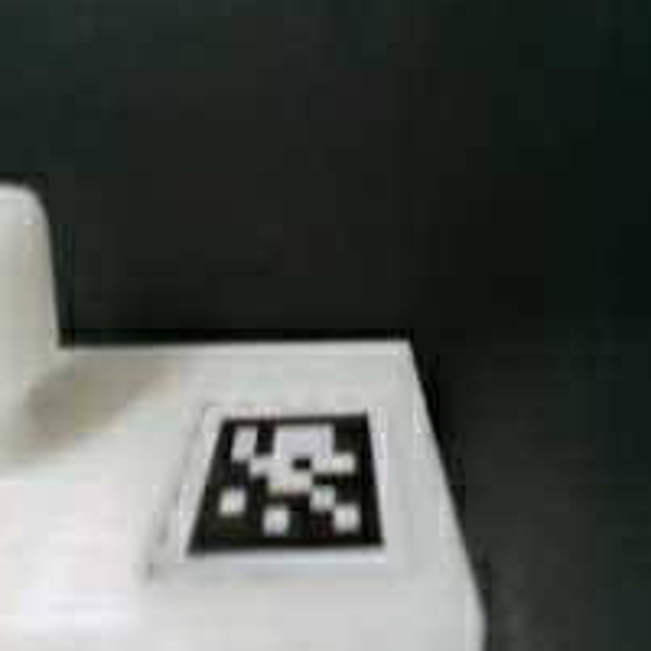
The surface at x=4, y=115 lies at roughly 91 mm from the camera.
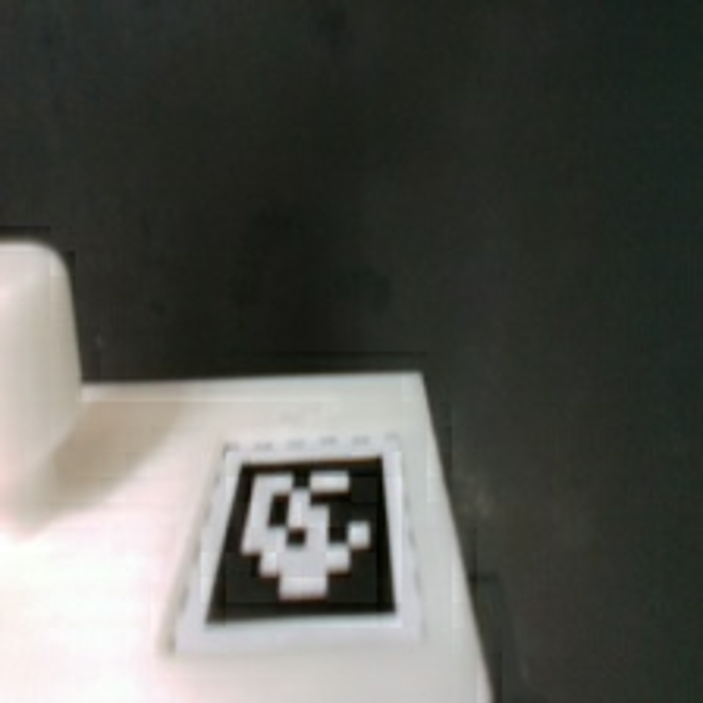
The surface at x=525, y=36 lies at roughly 121 mm from the camera.
